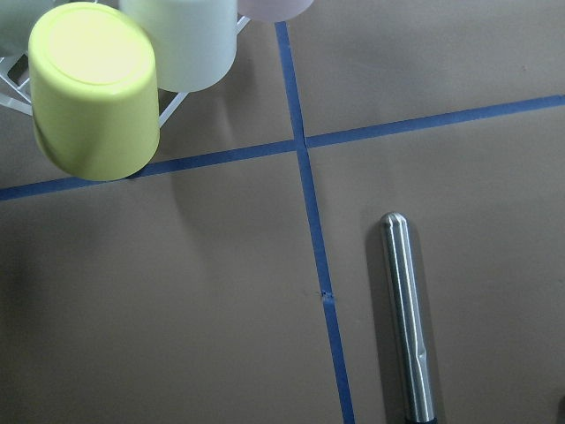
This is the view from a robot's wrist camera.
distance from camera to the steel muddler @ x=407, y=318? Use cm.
~33.8 centimetres
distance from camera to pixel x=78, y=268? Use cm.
~34.5 centimetres
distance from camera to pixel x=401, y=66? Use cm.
~35.3 centimetres
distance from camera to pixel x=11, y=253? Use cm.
~34.3 centimetres
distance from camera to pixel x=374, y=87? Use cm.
~35.2 centimetres
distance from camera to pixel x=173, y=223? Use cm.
~34.8 centimetres
